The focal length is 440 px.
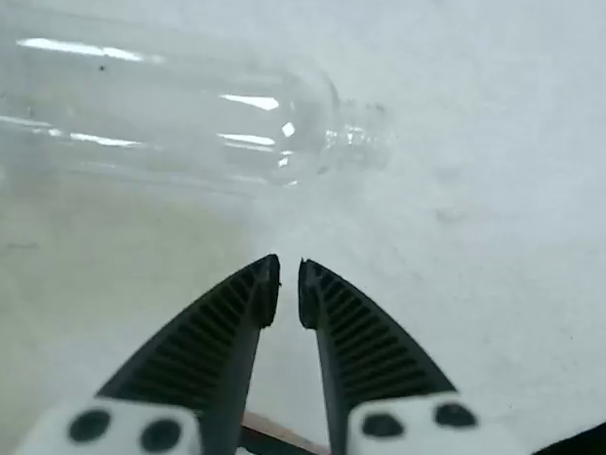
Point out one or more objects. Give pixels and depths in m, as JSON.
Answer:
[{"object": "uncapped bottle", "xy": [186, 128], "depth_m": 0.149}]

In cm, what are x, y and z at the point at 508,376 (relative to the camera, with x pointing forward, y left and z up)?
(17.8, -8.4, -6.1)

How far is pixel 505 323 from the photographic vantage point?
17.1 centimetres

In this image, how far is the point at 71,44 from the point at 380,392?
13.9 cm

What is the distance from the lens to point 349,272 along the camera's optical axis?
0.17m

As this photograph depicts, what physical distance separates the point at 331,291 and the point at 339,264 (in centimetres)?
4.5

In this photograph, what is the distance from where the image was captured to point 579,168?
154 millimetres

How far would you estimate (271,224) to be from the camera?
160 millimetres

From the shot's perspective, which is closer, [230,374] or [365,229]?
[230,374]

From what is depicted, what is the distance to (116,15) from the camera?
139 mm

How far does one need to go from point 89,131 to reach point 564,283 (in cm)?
18.1

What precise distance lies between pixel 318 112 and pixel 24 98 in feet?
0.32

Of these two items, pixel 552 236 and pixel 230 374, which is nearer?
pixel 230 374

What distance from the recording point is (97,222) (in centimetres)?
15.9

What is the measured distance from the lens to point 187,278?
6.56 inches

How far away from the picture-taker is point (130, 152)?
15.1 cm

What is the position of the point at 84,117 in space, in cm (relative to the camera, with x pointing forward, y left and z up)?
(14.8, 7.3, 3.7)
